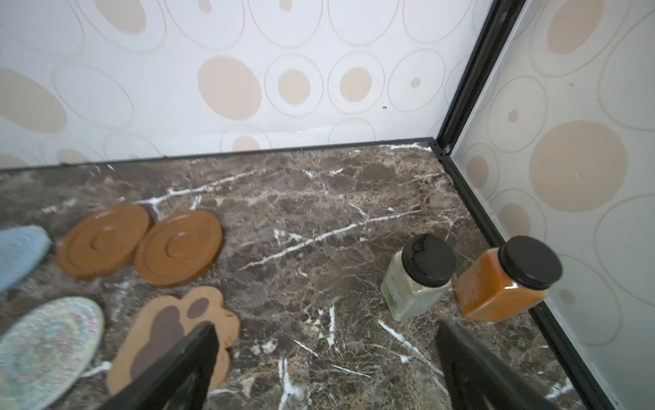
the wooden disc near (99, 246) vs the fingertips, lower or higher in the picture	higher
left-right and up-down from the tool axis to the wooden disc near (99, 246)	left by 0.312 meters, down by 0.105 meters
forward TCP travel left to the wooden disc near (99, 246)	0.199 meters
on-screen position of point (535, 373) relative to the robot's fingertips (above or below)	below
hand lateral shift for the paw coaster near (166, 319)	left by 0.177 meters
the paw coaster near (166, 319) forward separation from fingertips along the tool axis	0.115 meters
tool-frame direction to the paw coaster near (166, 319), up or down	down
